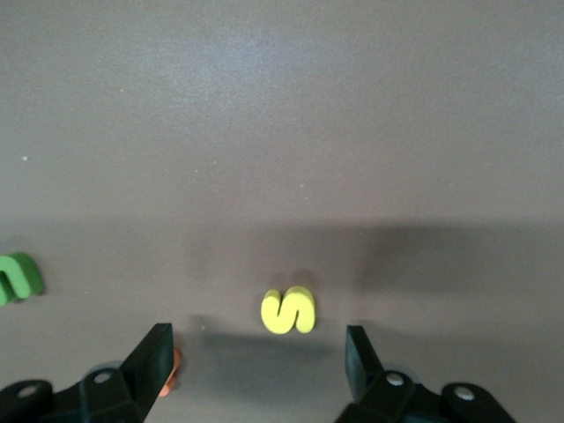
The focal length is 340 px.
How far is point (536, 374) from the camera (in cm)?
15.8
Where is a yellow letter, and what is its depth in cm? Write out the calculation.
Location: (278, 313)
Opposite edges: (261, 312), (313, 308)
Span in pixels = sqrt((313 - 261)**2 + (312 - 308)**2) = 52 px
Real span ~ 2.5 cm
Depth = focal length * real span / span in pixels = 340 * 2.5 / 52 = 16.3 cm
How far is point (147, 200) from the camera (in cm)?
16.5
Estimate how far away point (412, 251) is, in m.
0.155
